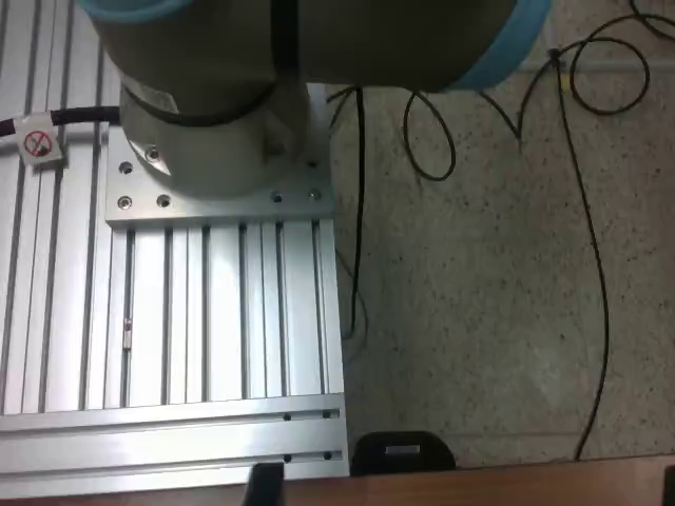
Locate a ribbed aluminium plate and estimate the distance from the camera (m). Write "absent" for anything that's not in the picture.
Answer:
(211, 315), 0.5 metres
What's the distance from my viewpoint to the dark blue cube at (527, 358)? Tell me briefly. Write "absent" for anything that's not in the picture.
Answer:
absent
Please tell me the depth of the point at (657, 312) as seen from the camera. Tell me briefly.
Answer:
Measured from the camera, the point at (657, 312) is 1.3 metres away.
